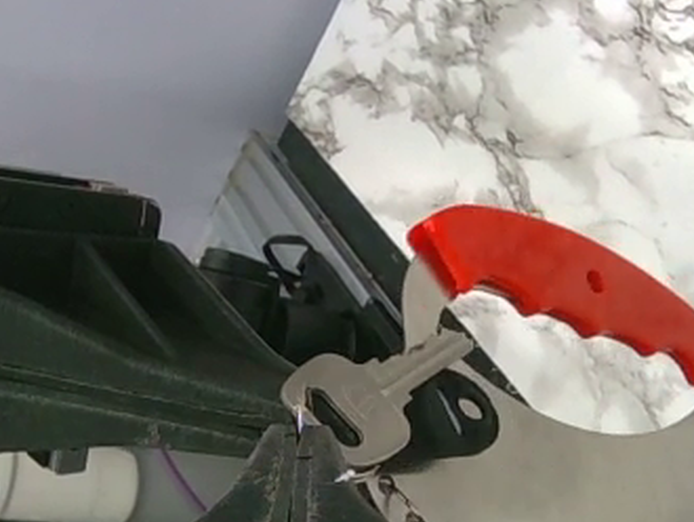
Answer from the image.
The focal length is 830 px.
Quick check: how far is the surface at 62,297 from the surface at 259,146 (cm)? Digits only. 58.8
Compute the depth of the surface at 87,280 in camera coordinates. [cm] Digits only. 19.1
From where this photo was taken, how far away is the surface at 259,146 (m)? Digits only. 0.770
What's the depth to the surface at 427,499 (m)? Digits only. 0.180
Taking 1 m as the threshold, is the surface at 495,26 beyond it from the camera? no
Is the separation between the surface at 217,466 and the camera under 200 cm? yes
